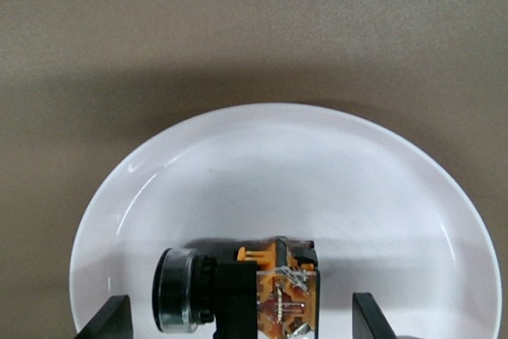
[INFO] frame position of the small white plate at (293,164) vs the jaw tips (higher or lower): Higher.
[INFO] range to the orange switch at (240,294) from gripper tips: 1 cm.
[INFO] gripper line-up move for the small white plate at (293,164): Right by 2 cm, up by 6 cm.
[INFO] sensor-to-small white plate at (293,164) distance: 17 cm.
